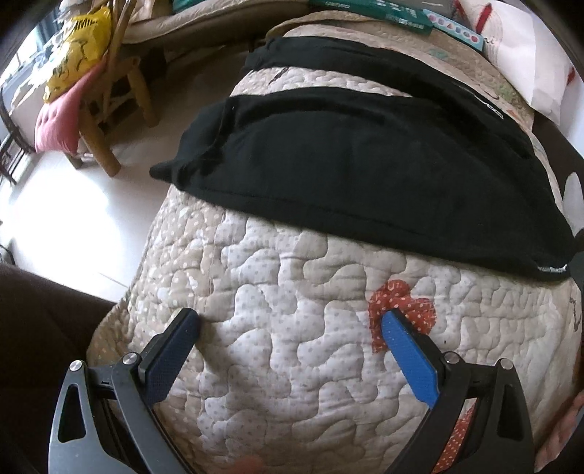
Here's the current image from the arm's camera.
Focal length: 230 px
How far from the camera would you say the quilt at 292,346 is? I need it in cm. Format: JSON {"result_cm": 10}
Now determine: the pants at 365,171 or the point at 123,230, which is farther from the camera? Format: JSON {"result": "point at 123,230"}
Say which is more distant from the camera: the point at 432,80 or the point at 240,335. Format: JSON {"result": "point at 432,80"}
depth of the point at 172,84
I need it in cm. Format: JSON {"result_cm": 78}
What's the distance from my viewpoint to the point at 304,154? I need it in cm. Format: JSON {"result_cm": 14}
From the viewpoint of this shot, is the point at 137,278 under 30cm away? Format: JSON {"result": true}
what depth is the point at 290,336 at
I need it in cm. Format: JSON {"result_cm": 10}
